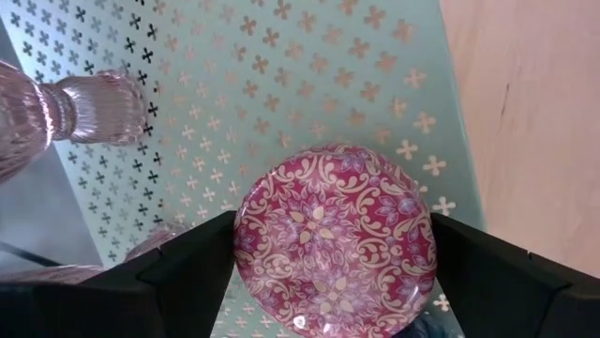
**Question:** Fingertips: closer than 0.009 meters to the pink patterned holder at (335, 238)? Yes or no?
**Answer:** No

